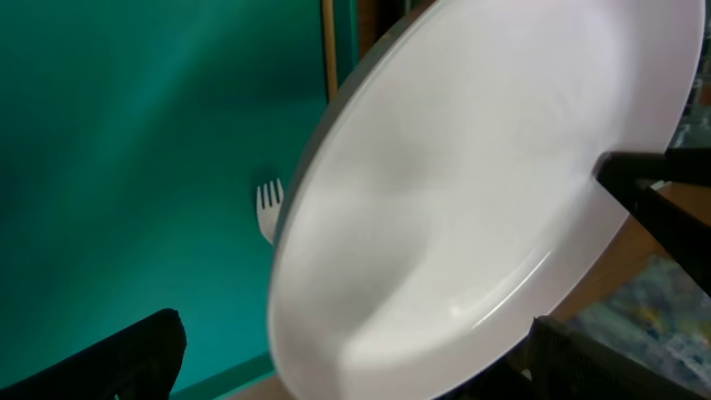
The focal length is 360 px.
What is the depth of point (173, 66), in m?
0.219
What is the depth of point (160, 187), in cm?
23.7
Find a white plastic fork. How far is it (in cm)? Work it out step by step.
Position in the image: (268, 209)
Edges: (269, 182), (269, 242)
Apparent size = 242 - 182 = 60 px
Real size ≈ 4.8 cm
Distance = focal length × real size / apparent size = 360 × 4.8 / 60 = 28.8 cm
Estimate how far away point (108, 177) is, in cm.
22.0
